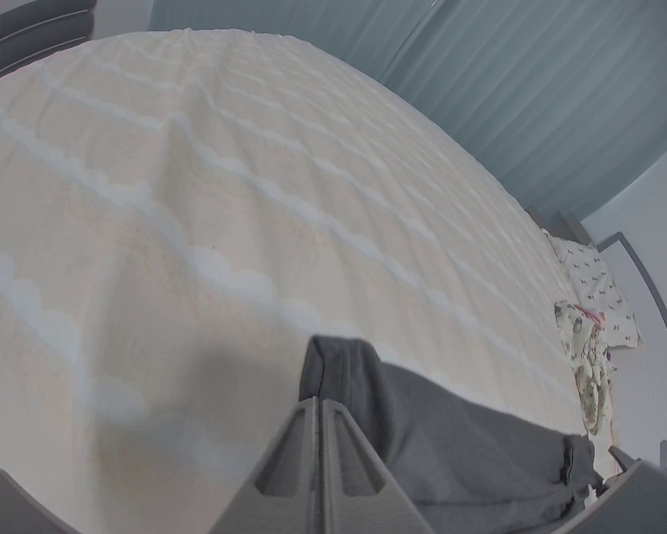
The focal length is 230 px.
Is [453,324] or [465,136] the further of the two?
[465,136]

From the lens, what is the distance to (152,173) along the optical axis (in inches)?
3.98

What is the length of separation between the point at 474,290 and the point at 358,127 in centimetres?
27.8

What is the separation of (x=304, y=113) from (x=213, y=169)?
0.611ft

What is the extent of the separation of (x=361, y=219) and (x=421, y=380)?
0.132m

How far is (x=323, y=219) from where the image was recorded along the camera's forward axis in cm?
17.1

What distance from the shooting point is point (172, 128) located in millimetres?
126

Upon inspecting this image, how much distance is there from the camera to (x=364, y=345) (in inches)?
4.56

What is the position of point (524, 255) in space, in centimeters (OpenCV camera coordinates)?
(46.6, -3.5, 48.0)

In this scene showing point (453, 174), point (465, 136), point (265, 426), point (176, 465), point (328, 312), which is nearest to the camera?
point (176, 465)

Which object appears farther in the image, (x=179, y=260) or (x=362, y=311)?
(x=362, y=311)

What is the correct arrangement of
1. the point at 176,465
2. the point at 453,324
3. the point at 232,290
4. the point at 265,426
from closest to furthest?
the point at 176,465 < the point at 265,426 < the point at 232,290 < the point at 453,324

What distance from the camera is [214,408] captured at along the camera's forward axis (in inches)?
3.11

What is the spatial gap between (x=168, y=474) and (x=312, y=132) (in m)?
0.302

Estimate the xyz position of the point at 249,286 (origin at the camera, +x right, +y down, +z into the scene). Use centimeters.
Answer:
(-4.4, 1.0, 11.6)

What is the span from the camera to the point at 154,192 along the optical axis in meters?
0.097

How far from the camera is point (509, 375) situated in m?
0.197

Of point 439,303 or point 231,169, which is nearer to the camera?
point 231,169

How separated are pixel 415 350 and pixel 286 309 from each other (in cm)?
9.4

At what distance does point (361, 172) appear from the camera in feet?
0.799

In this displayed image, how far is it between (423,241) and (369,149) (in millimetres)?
148

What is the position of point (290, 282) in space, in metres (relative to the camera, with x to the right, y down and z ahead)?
(-0.024, 0.009, 0.130)

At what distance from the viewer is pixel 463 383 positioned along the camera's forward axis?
157 mm
